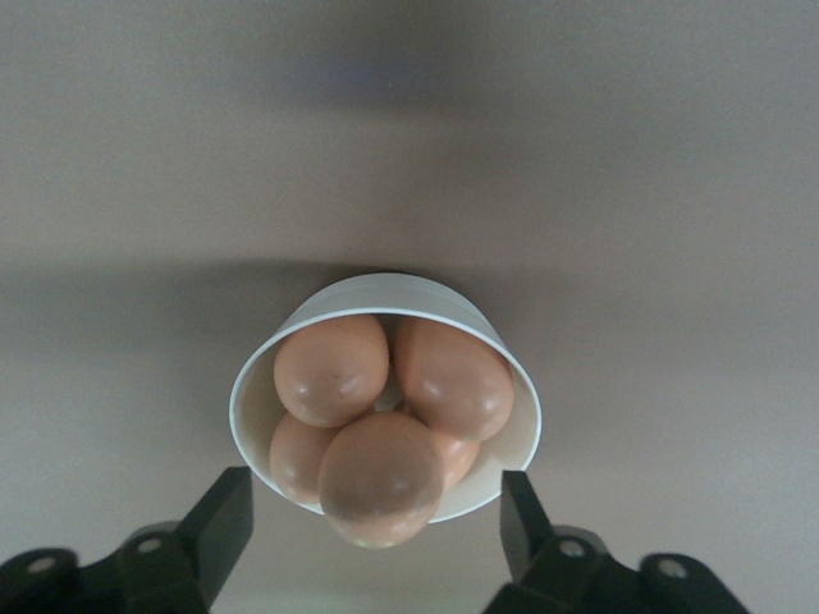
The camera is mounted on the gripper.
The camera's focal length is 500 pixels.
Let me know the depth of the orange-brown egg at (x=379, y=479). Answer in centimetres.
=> 15.9 centimetres
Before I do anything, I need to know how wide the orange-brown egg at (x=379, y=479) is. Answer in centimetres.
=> 4.2 centimetres
